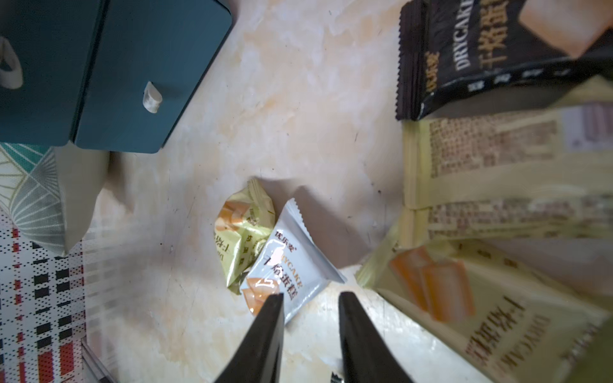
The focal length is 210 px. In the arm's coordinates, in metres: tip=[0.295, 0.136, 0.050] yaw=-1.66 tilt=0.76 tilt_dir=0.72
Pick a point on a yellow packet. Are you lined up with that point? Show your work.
Yellow packet: pixel (511, 319)
Spot straight below the gripper: (342, 285)
Offset right in the picture ≈ 0.071 m
Offset up in the picture ≈ 0.006 m (measured parallel to the ground, though from here the point appears below the landing spot)
Picture right, in the arm's axes = (cos(yaw), sin(yaw)) = (cos(-1.66), sin(-1.66)) = (-0.089, -0.996)
Picture up, in the arm's axes = (-sin(yaw), cos(yaw)) = (0.996, -0.089)
Move = offset right × picture right + offset up × picture up = 0.071 × (-0.089, -0.996) + 0.006 × (0.996, -0.089) = (0.000, -0.071) m
New position = tip + move = (0.295, 0.136) + (0.000, -0.071) = (0.295, 0.065) m
Length of the move = √(0.000² + (-0.071)²) = 0.071 m
Lined up (within 0.02 m)? 0.071 ≥ 0.02, so no
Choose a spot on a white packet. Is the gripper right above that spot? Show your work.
White packet: pixel (292, 269)
Spot straight below the gripper: (342, 285)
Offset right in the picture ≈ -0.026 m
Offset up in the picture ≈ 0.008 m
Picture right, in the arm's axes = (cos(yaw), sin(yaw)) = (cos(-1.66), sin(-1.66)) = (-0.089, -0.996)
Picture up, in the arm's axes = (-sin(yaw), cos(yaw)) = (0.996, -0.089)
Move = offset right × picture right + offset up × picture up = -0.026 × (-0.089, -0.996) + 0.008 × (0.996, -0.089) = (0.010, 0.025) m
New position = tip + move = (0.295, 0.136) + (0.010, 0.025) = (0.305, 0.161) m
Length of the move = √(0.010² + 0.025²) = 0.027 m
Lined up (within 0.02 m)? 0.027 ≥ 0.02, so no
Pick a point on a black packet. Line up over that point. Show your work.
Black packet: pixel (496, 56)
Spot straight below the gripper: (342, 285)
Offset right in the picture ≈ 0.067 m
Offset up in the picture ≈ 0.094 m
Picture right, in the arm's axes = (cos(yaw), sin(yaw)) = (cos(-1.66), sin(-1.66)) = (-0.089, -0.996)
Picture up, in the arm's axes = (-sin(yaw), cos(yaw)) = (0.996, -0.089)
Move = offset right × picture right + offset up × picture up = 0.067 × (-0.089, -0.996) + 0.094 × (0.996, -0.089) = (0.088, -0.075) m
New position = tip + move = (0.295, 0.136) + (0.088, -0.075) = (0.383, 0.061) m
Length of the move = √(0.088² + (-0.075)²) = 0.116 m
Lined up to begin with (within 0.02 m)? 0.116 ≥ 0.02, so no
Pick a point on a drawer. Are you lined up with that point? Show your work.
Drawer: pixel (160, 41)
Spot straight below the gripper: (342, 285)
Offset right in the picture ≈ -0.136 m
Offset up in the picture ≈ 0.161 m
Picture right, in the arm's axes = (cos(yaw), sin(yaw)) = (cos(-1.66), sin(-1.66)) = (-0.089, -0.996)
Picture up, in the arm's axes = (-sin(yaw), cos(yaw)) = (0.996, -0.089)
Move = offset right × picture right + offset up × picture up = -0.136 × (-0.089, -0.996) + 0.161 × (0.996, -0.089) = (0.172, 0.121) m
New position = tip + move = (0.295, 0.136) + (0.172, 0.121) = (0.467, 0.257) m
Length of the move = √(0.172² + 0.121²) = 0.210 m
Lined up (within 0.02 m)? 0.210 ≥ 0.02, so no
